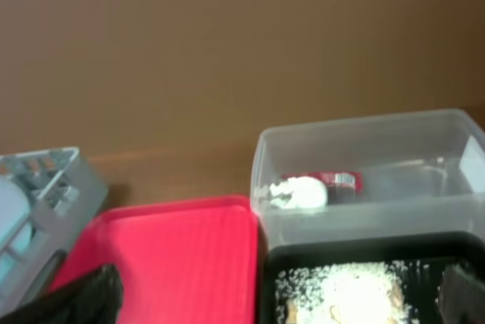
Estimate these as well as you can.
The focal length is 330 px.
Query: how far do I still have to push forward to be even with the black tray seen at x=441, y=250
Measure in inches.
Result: Projected onto the approach axis, the distance from the fingertips to the black tray seen at x=441, y=250 comes to 10.4 inches.
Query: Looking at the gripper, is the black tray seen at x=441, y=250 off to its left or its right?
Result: With the gripper as reference, the black tray seen at x=441, y=250 sits to the right.
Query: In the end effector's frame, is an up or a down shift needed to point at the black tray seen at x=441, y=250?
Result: For pointing at the black tray seen at x=441, y=250, the required vertical shift in the gripper frame is down.
